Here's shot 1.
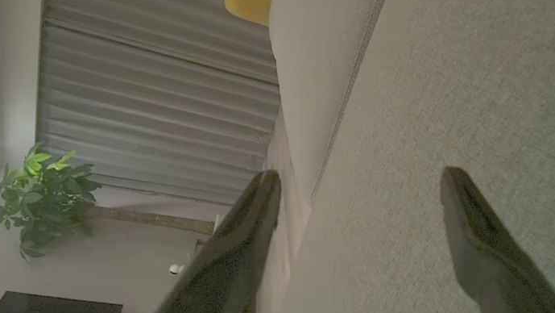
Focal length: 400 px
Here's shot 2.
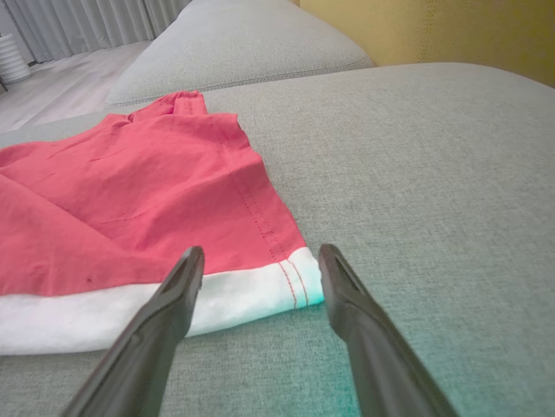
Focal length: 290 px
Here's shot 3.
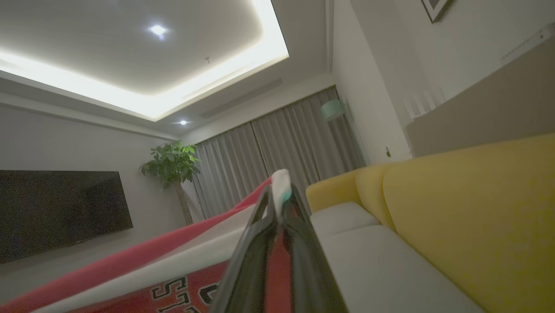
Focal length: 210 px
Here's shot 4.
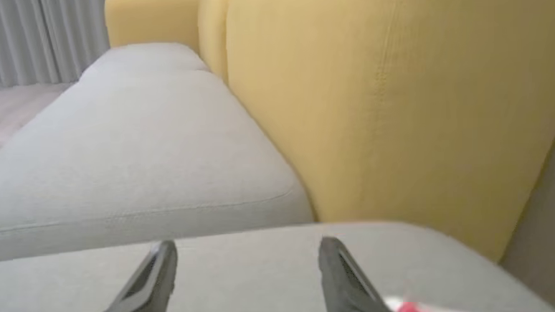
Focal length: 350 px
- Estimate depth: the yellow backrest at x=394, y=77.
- Approx. 1.4 ft
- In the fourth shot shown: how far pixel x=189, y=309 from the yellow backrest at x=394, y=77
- Approx. 1.1 ft
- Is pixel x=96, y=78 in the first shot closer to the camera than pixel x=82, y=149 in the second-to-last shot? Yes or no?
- No
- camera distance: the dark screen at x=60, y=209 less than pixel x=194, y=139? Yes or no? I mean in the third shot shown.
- Yes
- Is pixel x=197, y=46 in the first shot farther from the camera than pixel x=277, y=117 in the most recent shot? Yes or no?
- Yes
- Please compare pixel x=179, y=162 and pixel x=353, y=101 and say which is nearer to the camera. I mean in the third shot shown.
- Pixel x=353, y=101
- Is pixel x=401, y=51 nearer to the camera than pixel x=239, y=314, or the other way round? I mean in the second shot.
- Pixel x=239, y=314
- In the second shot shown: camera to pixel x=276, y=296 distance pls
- Approx. 0.4 ft
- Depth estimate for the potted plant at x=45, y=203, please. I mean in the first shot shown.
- Approx. 10.8 ft
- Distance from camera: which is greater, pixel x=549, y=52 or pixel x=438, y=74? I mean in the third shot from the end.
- Pixel x=549, y=52
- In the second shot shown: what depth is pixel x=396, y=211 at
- Approx. 0.5 ft
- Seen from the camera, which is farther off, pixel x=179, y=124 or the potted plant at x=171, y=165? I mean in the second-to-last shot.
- Pixel x=179, y=124
